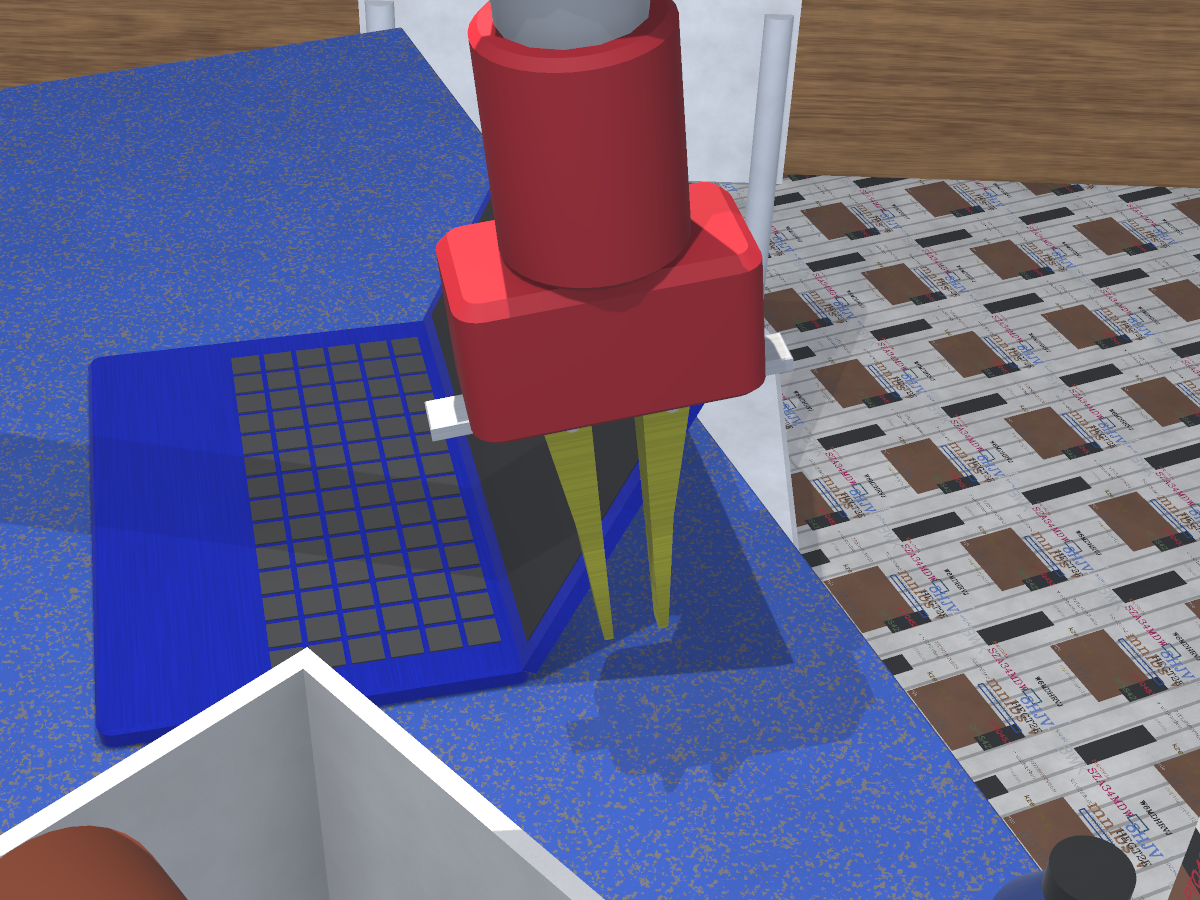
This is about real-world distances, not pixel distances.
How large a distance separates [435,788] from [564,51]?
24.6cm

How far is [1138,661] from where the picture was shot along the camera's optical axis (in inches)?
83.55

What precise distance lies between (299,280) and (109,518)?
25.7 cm

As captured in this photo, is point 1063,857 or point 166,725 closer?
point 1063,857

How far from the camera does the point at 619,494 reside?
2.569 ft

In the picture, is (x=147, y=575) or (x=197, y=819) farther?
(x=147, y=575)

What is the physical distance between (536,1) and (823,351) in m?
2.173

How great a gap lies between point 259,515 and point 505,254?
0.412 metres

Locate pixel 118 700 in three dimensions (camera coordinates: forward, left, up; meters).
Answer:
(0.804, 0.226, -0.117)

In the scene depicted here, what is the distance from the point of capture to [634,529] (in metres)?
0.927

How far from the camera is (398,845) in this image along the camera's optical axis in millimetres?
616

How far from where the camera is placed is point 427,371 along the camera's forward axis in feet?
3.324

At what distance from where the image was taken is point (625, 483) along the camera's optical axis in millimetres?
781

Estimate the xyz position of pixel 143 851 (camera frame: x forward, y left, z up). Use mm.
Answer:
(542, 144, -127)

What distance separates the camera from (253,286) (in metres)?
1.099

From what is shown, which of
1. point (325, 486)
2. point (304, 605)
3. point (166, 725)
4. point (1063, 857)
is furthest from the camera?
point (325, 486)

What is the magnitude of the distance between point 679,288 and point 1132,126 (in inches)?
103.95

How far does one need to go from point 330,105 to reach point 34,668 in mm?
590

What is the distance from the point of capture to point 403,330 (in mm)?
1045

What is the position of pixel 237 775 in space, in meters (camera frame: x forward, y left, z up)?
(0.609, 0.129, -0.116)

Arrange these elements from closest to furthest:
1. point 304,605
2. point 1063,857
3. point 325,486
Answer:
point 1063,857 < point 304,605 < point 325,486

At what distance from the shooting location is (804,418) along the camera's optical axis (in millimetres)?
2486
